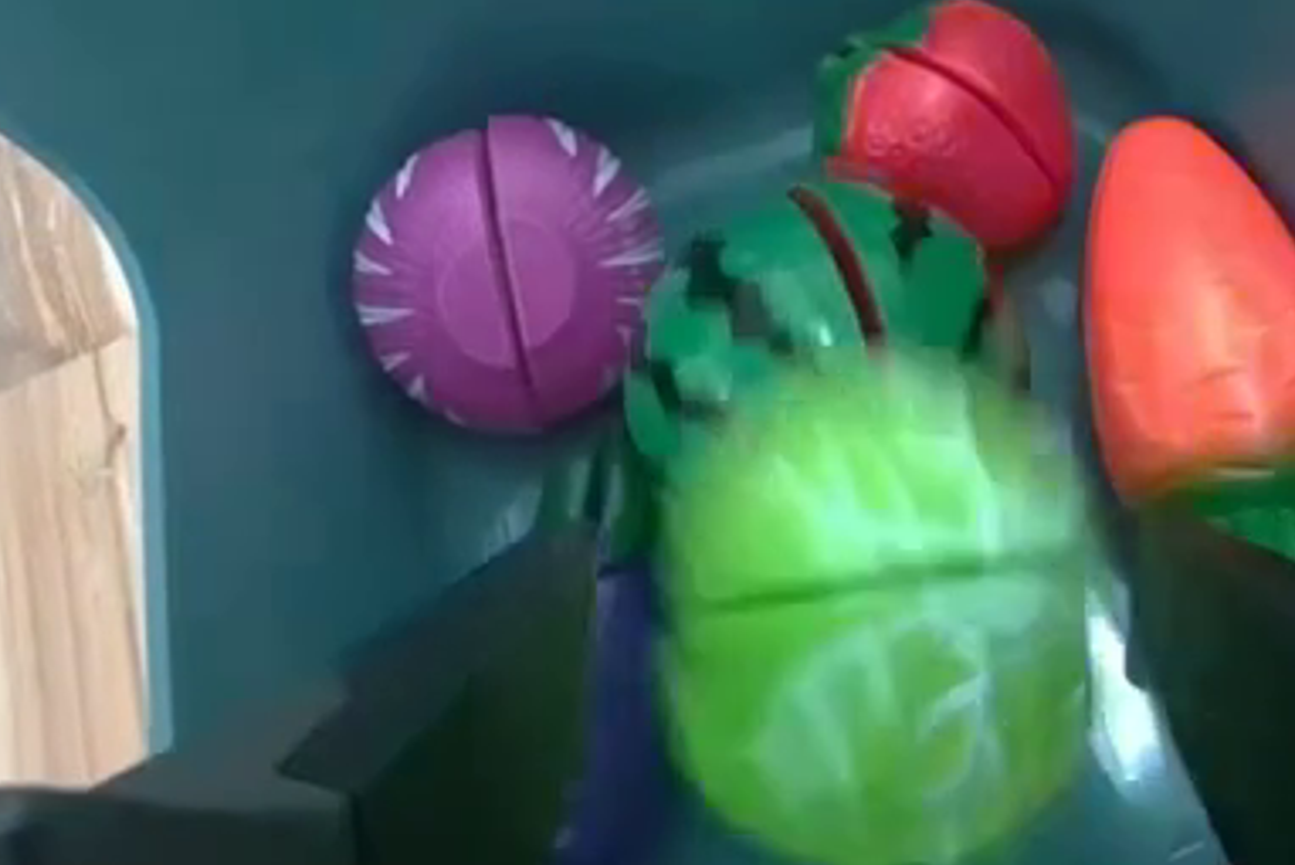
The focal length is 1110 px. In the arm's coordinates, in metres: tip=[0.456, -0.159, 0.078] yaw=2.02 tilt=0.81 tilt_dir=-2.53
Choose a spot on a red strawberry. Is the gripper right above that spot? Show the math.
Red strawberry: at (957, 106)
Spot straight below the gripper: (871, 555)
Error right in the picture ~ 0.014 m
Error up in the picture ~ 0.086 m
Picture right, in the arm's axes = (cos(yaw), sin(yaw)) = (cos(2.02), sin(2.02)) = (-0.434, 0.901)
Picture up, in the arm's axes = (-sin(yaw), cos(yaw)) = (-0.901, -0.434)
Move = error right * picture right + error up * picture up = 0.014 * (-0.434, 0.901) + 0.086 * (-0.901, -0.434) = (-0.084, -0.025) m
Goal = tip + move = (0.456, -0.159) + (-0.084, -0.025) = (0.372, -0.184) m
Length of the move = sqrt((-0.084)**2 + (-0.025)**2) = 0.088 m
Lined up (within 0.02 m)? 0.088 >= 0.02, so no
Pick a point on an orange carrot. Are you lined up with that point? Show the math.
Orange carrot: at (1218, 330)
Spot straight below the gripper: (871, 555)
Error right in the picture ~ 0.048 m
Error up in the picture ~ 0.044 m
Picture right, in the arm's axes = (cos(yaw), sin(yaw)) = (cos(2.02), sin(2.02)) = (-0.434, 0.901)
Picture up, in the arm's axes = (-sin(yaw), cos(yaw)) = (-0.901, -0.434)
Move = error right * picture right + error up * picture up = 0.048 * (-0.434, 0.901) + 0.044 * (-0.901, -0.434) = (-0.060, 0.024) m
Goal = tip + move = (0.456, -0.159) + (-0.060, 0.024) = (0.396, -0.135) m
Length of the move = sqrt((-0.060)**2 + 0.024**2) = 0.065 m
Lined up (within 0.02 m)? 0.065 >= 0.02, so no
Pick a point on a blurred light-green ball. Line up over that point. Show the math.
Blurred light-green ball: at (883, 612)
Spot straight below the gripper: (871, 555)
Error right in the picture ~ 0.000 m
Error up in the picture ~ -0.007 m
Picture right, in the arm's axes = (cos(yaw), sin(yaw)) = (cos(2.02), sin(2.02)) = (-0.434, 0.901)
Picture up, in the arm's axes = (-sin(yaw), cos(yaw)) = (-0.901, -0.434)
Move = error right * picture right + error up * picture up = 0.000 * (-0.434, 0.901) + (-0.007) * (-0.901, -0.434) = (0.006, 0.003) m
Goal = tip + move = (0.456, -0.159) + (0.006, 0.003) = (0.462, -0.156) m
Length of the move = sqrt(0.006**2 + 0.003**2) = 0.007 m
Lined up before moving (within 0.02 m)? 0.007 < 0.02, so yes
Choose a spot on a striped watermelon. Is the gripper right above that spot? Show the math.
Striped watermelon: at (811, 290)
Spot straight below the gripper: (871, 555)
Error right in the picture ~ -0.009 m
Error up in the picture ~ 0.043 m
Picture right, in the arm's axes = (cos(yaw), sin(yaw)) = (cos(2.02), sin(2.02)) = (-0.434, 0.901)
Picture up, in the arm's axes = (-sin(yaw), cos(yaw)) = (-0.901, -0.434)
Move = error right * picture right + error up * picture up = -0.009 * (-0.434, 0.901) + 0.043 * (-0.901, -0.434) = (-0.035, -0.027) m
Goal = tip + move = (0.456, -0.159) + (-0.035, -0.027) = (0.421, -0.186) m
Length of the move = sqrt((-0.035)**2 + (-0.027)**2) = 0.044 m
Lined up (within 0.02 m)? 0.044 >= 0.02, so no
